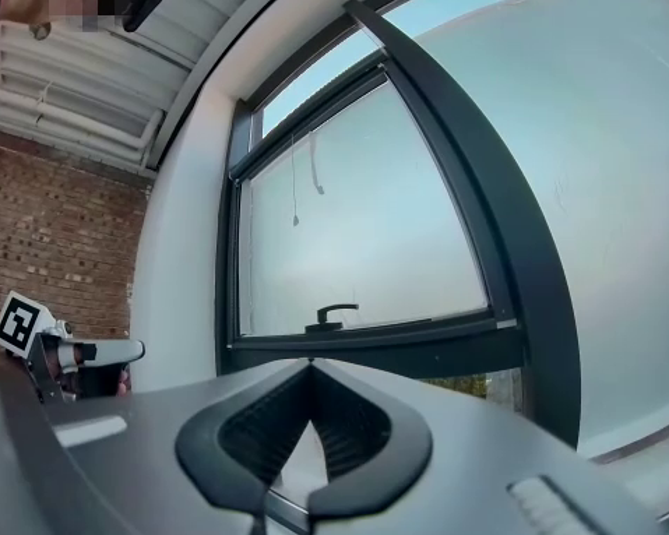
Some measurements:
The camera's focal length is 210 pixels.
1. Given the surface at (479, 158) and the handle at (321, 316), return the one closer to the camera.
The surface at (479, 158).
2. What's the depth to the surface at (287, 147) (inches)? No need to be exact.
About 31 in.
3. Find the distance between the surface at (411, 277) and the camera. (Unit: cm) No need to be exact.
About 46 cm.
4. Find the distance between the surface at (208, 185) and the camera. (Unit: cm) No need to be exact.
About 83 cm.
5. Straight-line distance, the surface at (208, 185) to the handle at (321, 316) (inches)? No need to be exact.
About 31 in.
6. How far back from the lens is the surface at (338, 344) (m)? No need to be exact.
About 0.46 m.
